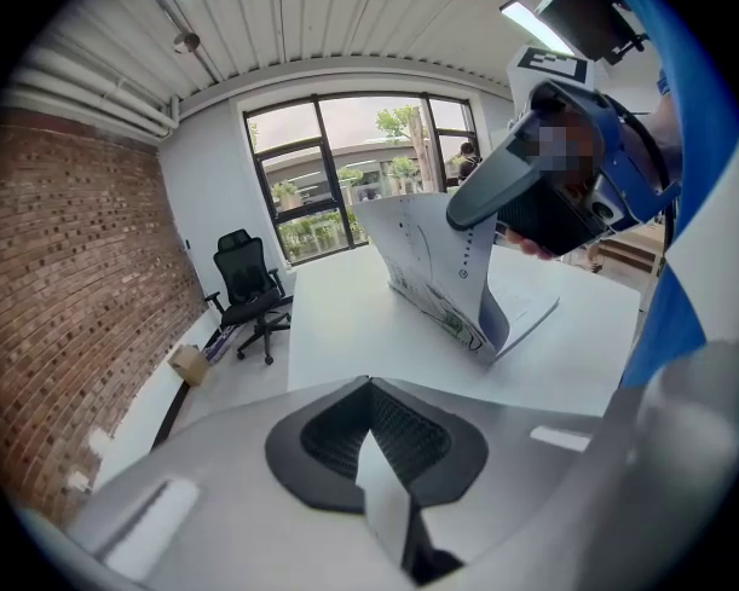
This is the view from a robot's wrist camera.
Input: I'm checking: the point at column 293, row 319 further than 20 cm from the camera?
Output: yes
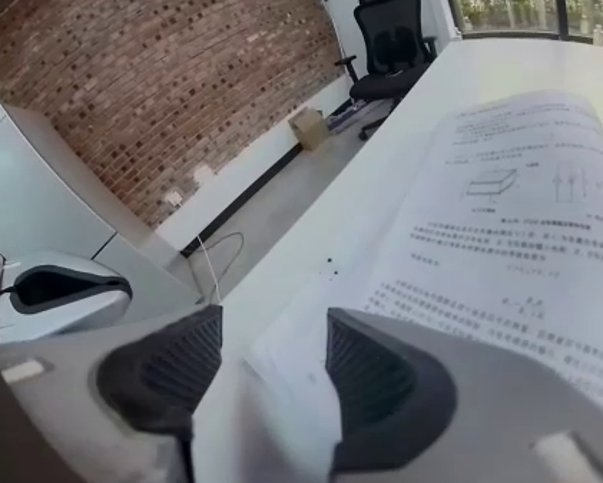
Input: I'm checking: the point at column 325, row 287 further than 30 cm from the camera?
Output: no
